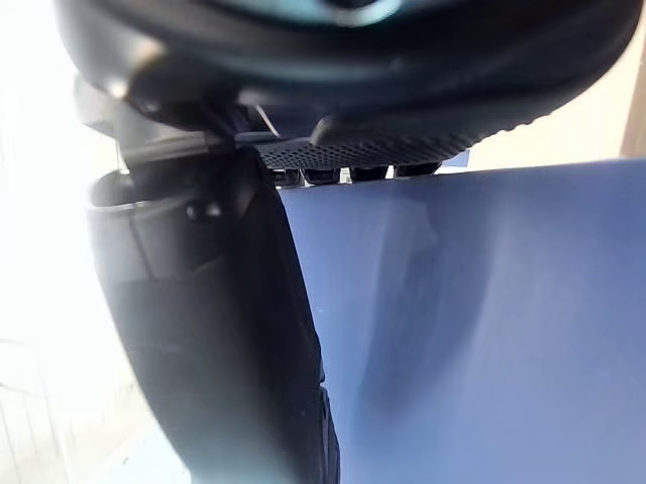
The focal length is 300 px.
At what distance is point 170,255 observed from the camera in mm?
50

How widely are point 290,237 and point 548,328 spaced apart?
97 millimetres

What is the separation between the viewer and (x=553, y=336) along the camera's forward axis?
0.347ft

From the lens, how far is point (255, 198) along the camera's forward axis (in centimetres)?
5.9

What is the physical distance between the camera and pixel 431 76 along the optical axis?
0.05m

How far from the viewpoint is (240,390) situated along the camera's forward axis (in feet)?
0.20

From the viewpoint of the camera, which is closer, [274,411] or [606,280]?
[274,411]

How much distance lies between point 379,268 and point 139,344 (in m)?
0.09

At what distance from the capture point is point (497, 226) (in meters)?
0.12

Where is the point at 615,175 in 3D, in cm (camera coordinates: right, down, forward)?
(9.9, -2.5, 10.4)

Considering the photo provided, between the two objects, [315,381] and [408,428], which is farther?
[408,428]

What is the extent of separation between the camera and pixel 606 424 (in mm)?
100

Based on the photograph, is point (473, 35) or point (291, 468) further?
point (291, 468)

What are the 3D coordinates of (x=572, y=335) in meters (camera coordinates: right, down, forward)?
(0.083, 0.030, 0.104)

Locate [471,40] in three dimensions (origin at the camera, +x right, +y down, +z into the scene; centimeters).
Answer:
(2.0, -2.9, 4.2)

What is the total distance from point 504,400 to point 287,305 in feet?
0.32

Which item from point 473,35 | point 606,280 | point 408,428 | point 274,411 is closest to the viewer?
point 473,35

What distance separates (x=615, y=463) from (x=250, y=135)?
0.15m

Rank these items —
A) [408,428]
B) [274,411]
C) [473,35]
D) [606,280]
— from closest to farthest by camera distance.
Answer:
[473,35], [274,411], [606,280], [408,428]

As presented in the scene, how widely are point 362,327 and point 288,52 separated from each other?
0.366ft

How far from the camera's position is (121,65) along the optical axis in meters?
0.04

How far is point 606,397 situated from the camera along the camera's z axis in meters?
0.10

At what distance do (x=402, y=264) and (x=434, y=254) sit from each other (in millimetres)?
14
